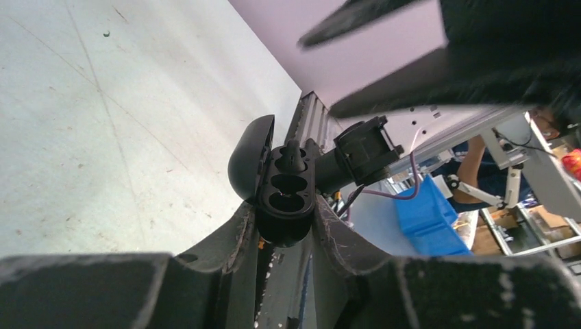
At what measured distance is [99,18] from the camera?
30.6 cm

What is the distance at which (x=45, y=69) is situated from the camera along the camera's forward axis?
9.27 inches

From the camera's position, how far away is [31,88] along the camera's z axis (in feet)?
0.72

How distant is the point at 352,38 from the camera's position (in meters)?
0.65

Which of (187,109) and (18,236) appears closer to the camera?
(18,236)

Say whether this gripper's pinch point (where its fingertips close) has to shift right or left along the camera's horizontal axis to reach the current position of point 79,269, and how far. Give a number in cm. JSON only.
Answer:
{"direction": "left", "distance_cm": 2.2}

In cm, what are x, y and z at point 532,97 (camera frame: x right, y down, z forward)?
(8.8, -2.5, 10.7)

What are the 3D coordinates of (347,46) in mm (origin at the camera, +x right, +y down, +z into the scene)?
(123, -269, 663)

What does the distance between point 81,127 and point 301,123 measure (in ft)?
1.38

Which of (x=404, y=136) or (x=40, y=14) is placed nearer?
(x=40, y=14)

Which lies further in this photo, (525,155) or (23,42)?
(525,155)

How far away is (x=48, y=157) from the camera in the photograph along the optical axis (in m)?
0.21

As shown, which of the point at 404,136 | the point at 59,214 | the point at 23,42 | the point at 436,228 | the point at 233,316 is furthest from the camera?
the point at 436,228

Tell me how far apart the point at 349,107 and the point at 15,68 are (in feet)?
0.83

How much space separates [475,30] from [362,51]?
0.57 meters

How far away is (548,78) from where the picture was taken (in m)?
0.10

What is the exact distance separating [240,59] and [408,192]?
0.57 m

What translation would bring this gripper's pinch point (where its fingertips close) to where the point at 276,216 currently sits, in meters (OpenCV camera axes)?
(-0.004, 0.002, -0.037)

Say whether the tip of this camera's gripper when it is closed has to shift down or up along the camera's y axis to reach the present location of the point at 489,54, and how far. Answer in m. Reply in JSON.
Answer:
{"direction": "up", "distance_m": 0.062}

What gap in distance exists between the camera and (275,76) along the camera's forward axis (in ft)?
2.00

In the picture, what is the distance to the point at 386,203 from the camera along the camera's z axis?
0.78 meters

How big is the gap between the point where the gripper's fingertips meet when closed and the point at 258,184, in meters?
0.04

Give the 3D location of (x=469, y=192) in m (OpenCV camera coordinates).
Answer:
(0.805, 0.126, 1.330)

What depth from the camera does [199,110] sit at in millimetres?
363

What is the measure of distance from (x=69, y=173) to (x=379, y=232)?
0.57m

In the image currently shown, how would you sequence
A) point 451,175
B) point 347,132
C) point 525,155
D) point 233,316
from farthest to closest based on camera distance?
1. point 451,175
2. point 525,155
3. point 347,132
4. point 233,316

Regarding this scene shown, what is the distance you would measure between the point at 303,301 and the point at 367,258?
29.8 cm
